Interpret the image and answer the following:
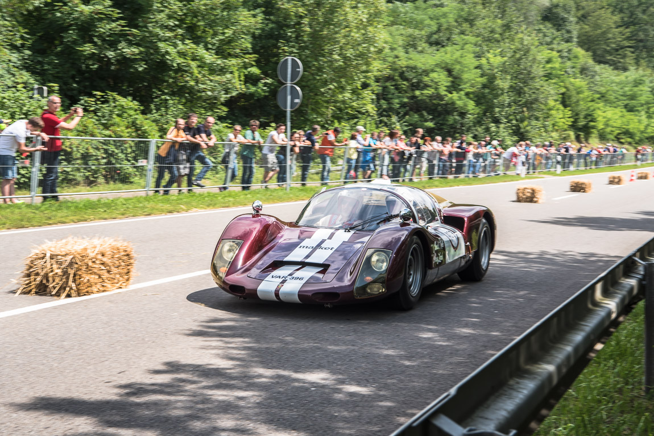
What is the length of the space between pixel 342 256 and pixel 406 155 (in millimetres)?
18719

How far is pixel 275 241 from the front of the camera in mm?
7035

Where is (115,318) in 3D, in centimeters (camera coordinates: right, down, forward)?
(-174, 83, 620)

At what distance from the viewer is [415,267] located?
6.90 meters

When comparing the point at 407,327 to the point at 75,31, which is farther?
the point at 75,31

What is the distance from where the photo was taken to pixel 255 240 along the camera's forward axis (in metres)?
6.90

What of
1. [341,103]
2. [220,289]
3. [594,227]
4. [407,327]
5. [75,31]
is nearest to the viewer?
[407,327]

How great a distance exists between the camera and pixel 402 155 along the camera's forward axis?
2475 centimetres

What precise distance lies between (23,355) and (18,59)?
64.9 feet

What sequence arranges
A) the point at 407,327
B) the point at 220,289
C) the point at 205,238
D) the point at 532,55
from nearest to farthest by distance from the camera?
the point at 407,327
the point at 220,289
the point at 205,238
the point at 532,55

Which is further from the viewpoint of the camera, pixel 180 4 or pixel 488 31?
pixel 488 31

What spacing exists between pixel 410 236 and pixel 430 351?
1502 mm

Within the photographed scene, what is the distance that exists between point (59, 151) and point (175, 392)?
10.5 m

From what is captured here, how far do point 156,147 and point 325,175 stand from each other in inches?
250

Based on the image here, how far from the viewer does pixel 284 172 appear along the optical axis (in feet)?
63.6

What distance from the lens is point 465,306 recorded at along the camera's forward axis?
7027 millimetres

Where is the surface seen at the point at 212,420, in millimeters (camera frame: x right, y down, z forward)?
(-590, 1048, 3891)

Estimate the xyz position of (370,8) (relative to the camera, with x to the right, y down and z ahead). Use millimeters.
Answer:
(1919, -9269, 33188)

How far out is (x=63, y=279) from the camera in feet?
22.9

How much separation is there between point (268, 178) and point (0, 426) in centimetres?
1534

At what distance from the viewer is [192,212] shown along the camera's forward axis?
14289mm

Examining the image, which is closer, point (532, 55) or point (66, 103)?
point (66, 103)

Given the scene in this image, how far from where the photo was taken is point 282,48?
31328 mm
